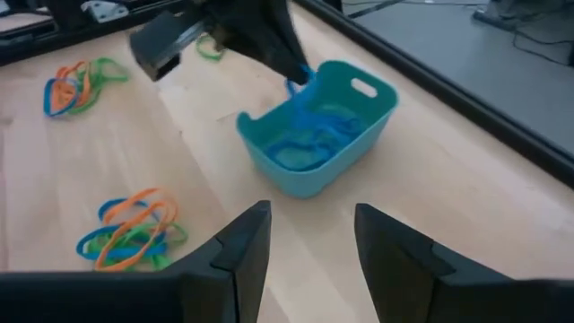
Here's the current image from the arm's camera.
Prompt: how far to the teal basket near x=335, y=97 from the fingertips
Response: 26.8 centimeters

